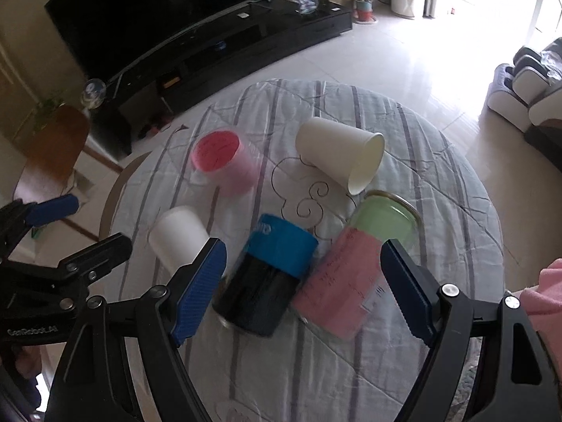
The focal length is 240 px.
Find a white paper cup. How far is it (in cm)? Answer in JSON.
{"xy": [342, 152], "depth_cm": 23.8}
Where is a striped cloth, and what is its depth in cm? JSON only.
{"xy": [444, 225], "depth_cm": 23.8}
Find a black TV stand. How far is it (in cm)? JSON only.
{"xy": [228, 44], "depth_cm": 142.2}
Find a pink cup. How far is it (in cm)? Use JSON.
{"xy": [224, 162], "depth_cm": 26.2}
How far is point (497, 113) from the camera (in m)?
1.164
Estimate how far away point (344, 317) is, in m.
0.165
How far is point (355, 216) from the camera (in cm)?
21.6
